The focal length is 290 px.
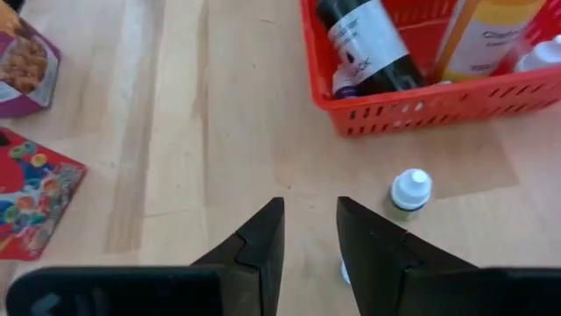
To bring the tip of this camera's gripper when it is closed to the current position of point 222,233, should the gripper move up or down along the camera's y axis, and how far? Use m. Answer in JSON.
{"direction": "down", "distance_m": 0.028}

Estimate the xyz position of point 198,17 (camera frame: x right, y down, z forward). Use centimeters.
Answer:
(-8.2, -13.8, 27.4)

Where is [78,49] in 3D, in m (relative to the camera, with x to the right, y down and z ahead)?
(-0.208, -0.112, 0.286)

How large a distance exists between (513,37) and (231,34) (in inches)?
8.10

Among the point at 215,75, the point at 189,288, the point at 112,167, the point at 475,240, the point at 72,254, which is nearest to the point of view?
the point at 189,288

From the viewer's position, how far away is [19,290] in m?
0.036

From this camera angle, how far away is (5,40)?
0.228 m

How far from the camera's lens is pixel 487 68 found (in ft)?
0.521

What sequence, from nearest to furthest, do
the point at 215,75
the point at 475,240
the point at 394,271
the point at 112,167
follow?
the point at 394,271
the point at 475,240
the point at 112,167
the point at 215,75

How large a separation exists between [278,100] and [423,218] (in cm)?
12.8

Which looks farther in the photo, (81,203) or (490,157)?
(81,203)

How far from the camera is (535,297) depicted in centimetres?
3.5

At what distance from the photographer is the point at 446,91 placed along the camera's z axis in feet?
0.451

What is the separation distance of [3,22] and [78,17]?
0.090 m

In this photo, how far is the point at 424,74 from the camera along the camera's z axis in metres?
0.201

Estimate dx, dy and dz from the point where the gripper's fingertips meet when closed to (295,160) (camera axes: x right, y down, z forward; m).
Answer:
(-0.002, -0.018, 0.085)

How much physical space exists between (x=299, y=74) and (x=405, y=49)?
0.270ft

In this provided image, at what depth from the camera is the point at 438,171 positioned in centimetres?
17.5

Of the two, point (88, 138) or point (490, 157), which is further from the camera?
point (88, 138)

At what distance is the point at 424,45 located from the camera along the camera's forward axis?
21.1 centimetres

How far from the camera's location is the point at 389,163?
182 mm

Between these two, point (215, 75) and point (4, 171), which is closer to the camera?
point (4, 171)

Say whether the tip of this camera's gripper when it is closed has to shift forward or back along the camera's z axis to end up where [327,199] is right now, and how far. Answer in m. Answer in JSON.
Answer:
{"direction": "forward", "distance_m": 0.070}

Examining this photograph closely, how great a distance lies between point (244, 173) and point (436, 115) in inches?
4.95

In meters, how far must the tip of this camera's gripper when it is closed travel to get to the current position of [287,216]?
0.073

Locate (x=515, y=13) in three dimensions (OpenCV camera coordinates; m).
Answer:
(0.107, -0.067, 0.129)
